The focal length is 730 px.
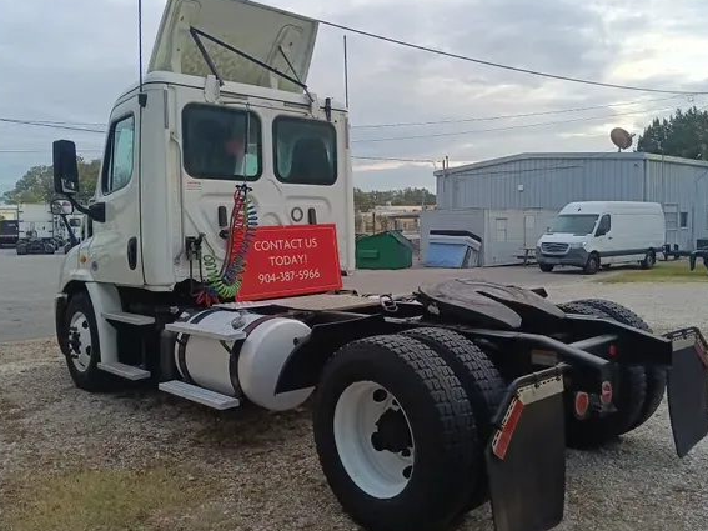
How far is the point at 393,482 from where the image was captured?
3.94 metres

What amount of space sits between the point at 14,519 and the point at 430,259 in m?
26.3

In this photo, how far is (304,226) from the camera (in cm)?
651

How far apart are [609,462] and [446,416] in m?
2.07

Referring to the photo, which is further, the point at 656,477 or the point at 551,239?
the point at 551,239

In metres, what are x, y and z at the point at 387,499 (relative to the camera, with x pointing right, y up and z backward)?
(0.17, -1.19, -3.74)

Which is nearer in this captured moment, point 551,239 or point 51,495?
point 51,495

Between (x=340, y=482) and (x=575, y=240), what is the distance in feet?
73.9

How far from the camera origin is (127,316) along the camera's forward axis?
647 cm

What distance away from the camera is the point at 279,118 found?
6.63 meters

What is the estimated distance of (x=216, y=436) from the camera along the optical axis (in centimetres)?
564

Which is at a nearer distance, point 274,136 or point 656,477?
point 656,477

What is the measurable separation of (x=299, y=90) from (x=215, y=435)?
3482mm

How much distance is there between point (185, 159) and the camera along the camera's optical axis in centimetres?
606

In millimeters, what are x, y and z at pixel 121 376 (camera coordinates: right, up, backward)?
(-2039, -976, -6483)

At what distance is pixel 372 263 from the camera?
1128 inches

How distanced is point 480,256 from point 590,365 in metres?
25.9

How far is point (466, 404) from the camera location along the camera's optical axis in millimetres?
3440

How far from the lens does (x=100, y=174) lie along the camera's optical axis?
22.9 feet

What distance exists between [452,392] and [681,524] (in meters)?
1.60

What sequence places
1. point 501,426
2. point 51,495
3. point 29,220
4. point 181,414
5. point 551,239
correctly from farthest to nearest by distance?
point 29,220
point 551,239
point 181,414
point 51,495
point 501,426

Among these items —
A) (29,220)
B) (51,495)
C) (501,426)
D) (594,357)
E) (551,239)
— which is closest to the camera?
(501,426)

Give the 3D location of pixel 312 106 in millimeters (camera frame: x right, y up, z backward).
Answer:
(-387, 1490, -6884)
